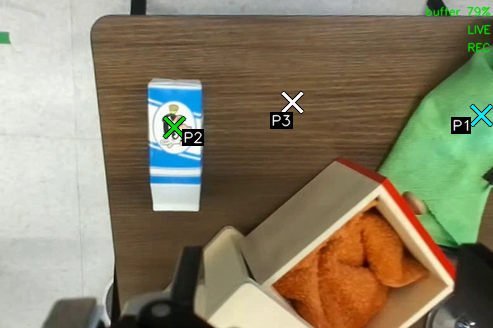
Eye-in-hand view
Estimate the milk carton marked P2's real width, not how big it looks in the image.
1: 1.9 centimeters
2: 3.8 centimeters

2

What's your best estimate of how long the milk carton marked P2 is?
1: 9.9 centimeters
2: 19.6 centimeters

1

